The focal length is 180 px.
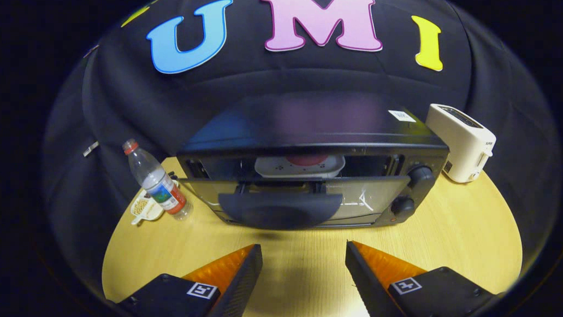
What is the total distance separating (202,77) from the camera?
20.01 inches

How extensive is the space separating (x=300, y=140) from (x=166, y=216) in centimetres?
35.4

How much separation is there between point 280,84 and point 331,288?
23.98 inches

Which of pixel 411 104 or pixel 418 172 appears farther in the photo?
pixel 411 104

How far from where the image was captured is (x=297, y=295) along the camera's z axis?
164mm

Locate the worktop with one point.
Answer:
(457, 232)

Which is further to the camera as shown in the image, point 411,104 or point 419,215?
point 411,104

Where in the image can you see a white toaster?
[462, 143]

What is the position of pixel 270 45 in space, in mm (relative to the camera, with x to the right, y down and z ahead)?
(-52, -416, 445)

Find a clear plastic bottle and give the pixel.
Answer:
(157,180)

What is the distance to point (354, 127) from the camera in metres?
0.167

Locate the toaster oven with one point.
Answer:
[309,156]

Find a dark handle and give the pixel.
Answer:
(279, 210)

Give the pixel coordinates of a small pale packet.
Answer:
[145,210]

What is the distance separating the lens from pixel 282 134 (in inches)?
6.65

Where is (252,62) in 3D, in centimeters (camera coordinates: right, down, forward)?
(-10.5, -35.7, 48.5)

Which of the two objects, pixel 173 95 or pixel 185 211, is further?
pixel 173 95

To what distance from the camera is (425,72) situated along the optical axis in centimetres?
43.1

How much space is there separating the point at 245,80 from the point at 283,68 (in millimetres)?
129

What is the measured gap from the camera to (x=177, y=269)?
0.666 ft

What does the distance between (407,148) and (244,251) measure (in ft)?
0.576

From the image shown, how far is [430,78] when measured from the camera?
0.441 m

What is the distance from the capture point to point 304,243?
0.233 meters
